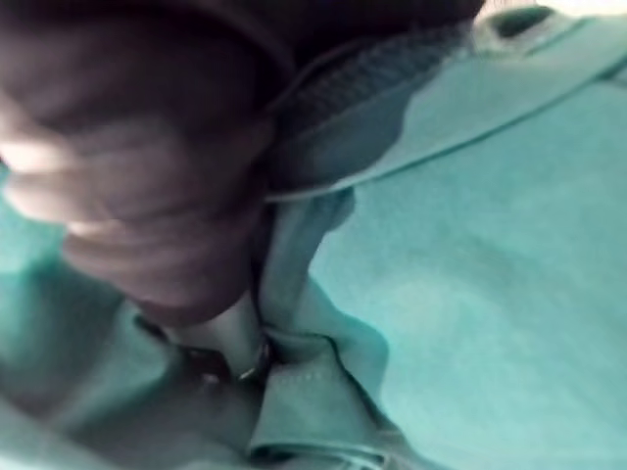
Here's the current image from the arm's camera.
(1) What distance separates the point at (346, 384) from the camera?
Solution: 0.077 meters
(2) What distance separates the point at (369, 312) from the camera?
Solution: 0.072 meters
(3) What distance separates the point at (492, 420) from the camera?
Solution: 0.064 meters
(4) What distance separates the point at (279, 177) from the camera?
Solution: 0.074 meters
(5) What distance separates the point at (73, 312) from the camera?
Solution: 0.070 meters
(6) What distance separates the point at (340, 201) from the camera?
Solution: 0.070 meters
